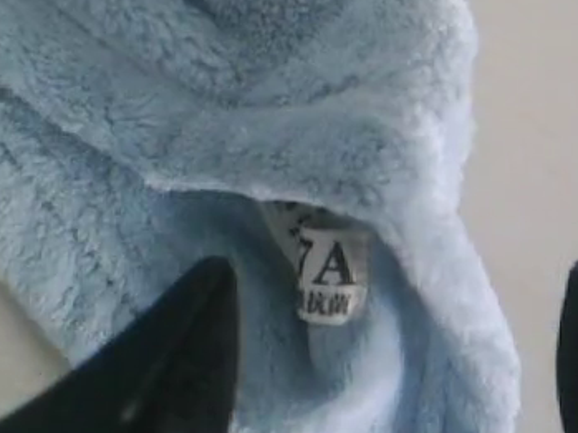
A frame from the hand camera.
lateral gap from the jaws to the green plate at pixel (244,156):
Can't see any green plate.
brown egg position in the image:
Brown egg not visible.
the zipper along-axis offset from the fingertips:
Zipper not found.
